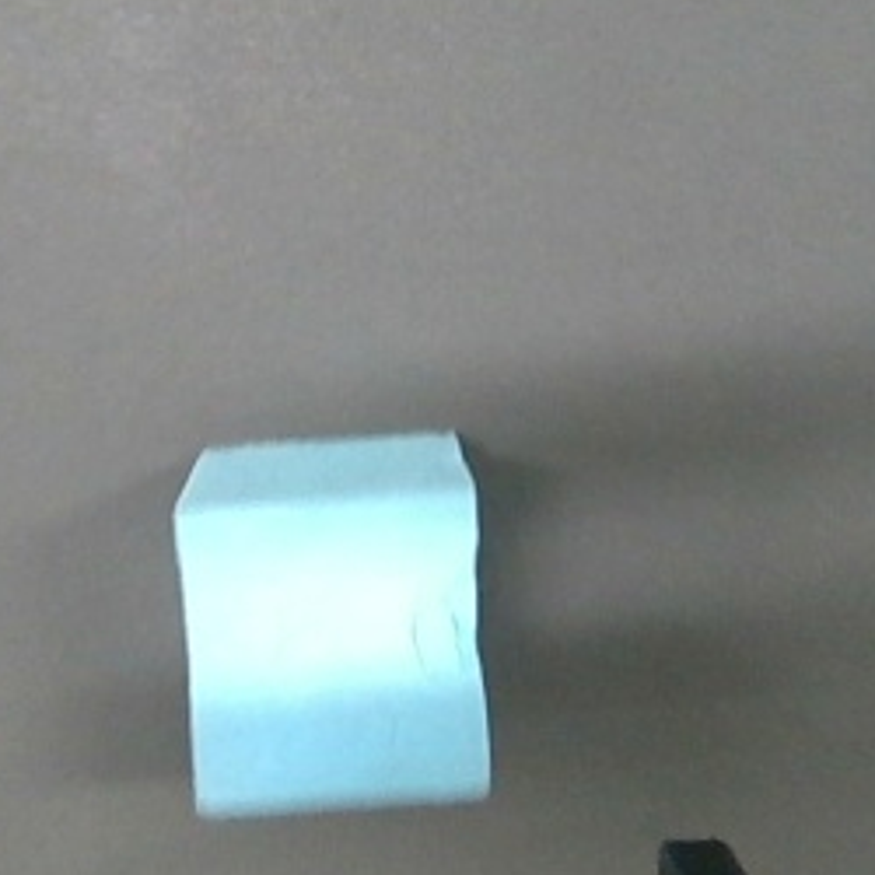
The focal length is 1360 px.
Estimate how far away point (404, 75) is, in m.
0.30
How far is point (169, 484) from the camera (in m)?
0.31
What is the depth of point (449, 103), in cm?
29.7
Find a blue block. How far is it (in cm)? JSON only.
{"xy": [323, 547], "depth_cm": 25.2}
